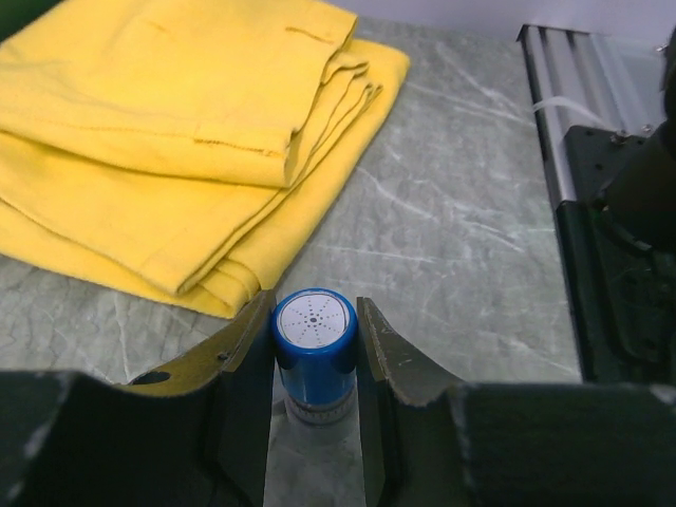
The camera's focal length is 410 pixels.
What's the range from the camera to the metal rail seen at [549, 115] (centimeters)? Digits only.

34.6

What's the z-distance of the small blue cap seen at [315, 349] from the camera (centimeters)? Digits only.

9.4

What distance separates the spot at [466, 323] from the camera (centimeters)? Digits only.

22.3

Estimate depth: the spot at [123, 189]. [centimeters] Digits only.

23.7

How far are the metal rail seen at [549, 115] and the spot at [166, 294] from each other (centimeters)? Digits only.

33.0

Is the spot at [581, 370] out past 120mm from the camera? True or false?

True.

